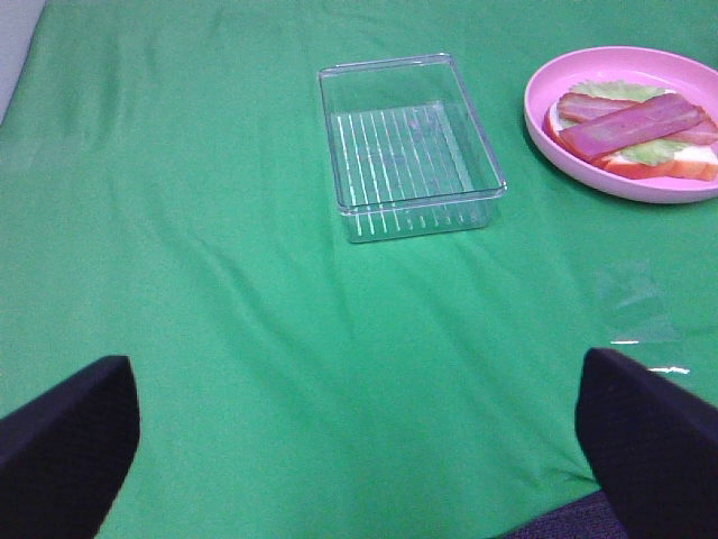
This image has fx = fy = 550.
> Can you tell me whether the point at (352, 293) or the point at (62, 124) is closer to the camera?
point at (352, 293)
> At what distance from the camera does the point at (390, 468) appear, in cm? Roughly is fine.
34
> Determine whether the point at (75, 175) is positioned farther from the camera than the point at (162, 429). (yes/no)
yes
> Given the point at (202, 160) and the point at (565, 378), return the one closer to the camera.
point at (565, 378)
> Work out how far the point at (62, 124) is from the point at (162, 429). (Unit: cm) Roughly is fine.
36
